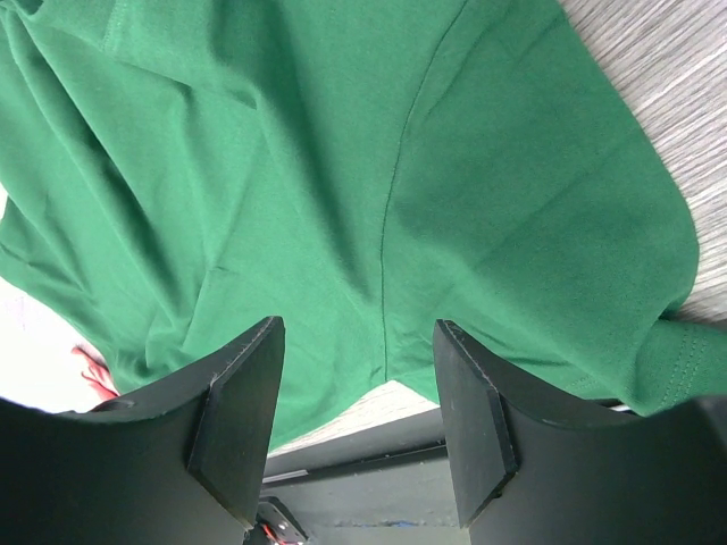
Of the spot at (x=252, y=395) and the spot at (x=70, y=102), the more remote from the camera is the spot at (x=70, y=102).
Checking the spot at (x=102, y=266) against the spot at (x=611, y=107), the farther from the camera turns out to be the spot at (x=102, y=266).
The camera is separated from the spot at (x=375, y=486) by 38.0 cm.
